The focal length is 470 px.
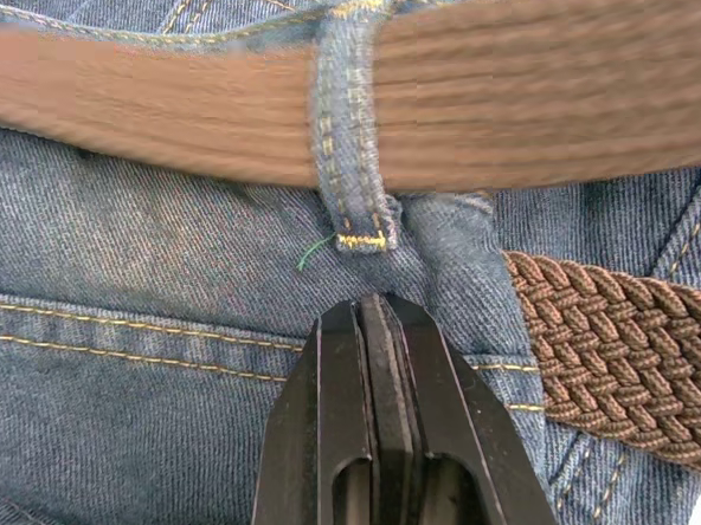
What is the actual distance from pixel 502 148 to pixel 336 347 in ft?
0.16

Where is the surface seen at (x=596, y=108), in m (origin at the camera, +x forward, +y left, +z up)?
(0.084, -0.044, 0.028)

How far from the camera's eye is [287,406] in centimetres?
6.6

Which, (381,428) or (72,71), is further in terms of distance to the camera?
(72,71)

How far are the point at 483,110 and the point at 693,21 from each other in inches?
1.33

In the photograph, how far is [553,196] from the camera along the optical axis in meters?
0.10

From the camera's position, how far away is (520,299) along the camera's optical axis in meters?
0.10

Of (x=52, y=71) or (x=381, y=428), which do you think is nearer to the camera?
(x=381, y=428)

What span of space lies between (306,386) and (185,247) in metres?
0.05

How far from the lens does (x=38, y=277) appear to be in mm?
100

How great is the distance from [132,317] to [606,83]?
104 millimetres

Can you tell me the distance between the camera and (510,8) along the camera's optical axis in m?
0.08

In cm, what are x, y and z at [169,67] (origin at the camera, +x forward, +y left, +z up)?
(10.4, 4.1, 4.4)

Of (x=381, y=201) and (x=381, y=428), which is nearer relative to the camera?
(x=381, y=428)

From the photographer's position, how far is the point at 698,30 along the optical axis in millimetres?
75

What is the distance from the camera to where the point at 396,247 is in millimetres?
96

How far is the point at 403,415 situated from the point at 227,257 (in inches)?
2.17

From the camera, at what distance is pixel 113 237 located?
10.1 centimetres

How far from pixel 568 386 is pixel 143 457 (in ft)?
0.29

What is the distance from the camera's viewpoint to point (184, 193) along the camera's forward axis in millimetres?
105

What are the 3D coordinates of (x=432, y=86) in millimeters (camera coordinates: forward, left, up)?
(89, -16, 33)
